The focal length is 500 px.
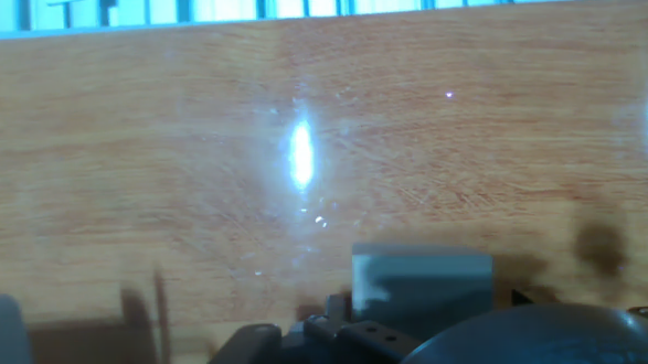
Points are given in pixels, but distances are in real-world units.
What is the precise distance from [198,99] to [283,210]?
0.078 m

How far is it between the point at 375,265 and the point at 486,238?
88mm

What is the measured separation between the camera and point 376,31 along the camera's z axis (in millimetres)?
281

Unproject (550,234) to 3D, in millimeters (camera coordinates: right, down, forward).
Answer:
(125, 29, 273)

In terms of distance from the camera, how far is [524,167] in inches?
10.83

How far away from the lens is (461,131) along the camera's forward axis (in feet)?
0.909

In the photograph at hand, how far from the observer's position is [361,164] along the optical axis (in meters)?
0.278

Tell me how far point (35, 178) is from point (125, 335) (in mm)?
100

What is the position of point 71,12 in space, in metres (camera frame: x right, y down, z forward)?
(-0.143, -0.096, 0.290)

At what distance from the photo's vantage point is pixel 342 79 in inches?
11.04

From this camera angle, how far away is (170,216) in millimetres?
279

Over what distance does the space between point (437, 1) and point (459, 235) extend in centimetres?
13.3

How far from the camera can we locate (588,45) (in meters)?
0.277

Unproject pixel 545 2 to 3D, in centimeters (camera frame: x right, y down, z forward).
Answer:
(12.5, -10.1, 27.9)

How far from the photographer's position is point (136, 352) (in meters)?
0.276

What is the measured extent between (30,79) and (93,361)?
159mm

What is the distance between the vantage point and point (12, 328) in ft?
0.566

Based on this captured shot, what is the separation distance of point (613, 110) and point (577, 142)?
2.7 cm
